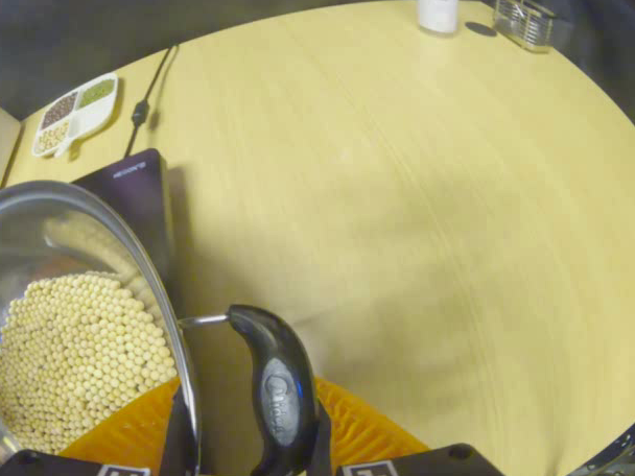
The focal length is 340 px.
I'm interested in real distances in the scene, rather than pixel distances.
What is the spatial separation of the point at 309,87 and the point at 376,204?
7.45 inches

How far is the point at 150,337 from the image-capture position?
166 millimetres

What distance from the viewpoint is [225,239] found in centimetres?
28.5

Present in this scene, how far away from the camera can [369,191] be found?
0.970ft

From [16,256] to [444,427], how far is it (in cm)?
35.2

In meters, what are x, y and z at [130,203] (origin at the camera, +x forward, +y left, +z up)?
(0.243, 0.152, 0.034)

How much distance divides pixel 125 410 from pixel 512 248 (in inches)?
11.78

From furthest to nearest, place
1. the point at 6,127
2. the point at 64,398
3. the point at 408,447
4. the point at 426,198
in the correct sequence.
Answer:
the point at 6,127, the point at 426,198, the point at 64,398, the point at 408,447

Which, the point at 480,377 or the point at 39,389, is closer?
the point at 39,389

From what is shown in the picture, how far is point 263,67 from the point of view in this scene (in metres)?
0.386

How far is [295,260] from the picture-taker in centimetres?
27.3

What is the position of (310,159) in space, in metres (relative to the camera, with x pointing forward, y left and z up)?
(0.315, 0.004, 0.085)

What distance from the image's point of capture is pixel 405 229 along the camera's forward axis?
277 millimetres

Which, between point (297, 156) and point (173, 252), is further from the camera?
point (297, 156)

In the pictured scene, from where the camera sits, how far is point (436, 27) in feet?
1.246

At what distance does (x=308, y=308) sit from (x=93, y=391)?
169mm

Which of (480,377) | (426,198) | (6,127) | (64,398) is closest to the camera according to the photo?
(64,398)

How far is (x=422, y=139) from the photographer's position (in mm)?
316

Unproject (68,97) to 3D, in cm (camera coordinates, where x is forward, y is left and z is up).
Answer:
(38.8, 38.4, 27.1)

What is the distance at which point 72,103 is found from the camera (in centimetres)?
37.9

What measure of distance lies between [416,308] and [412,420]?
9.8cm

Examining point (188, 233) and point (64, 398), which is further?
point (188, 233)

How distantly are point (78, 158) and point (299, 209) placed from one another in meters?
0.316
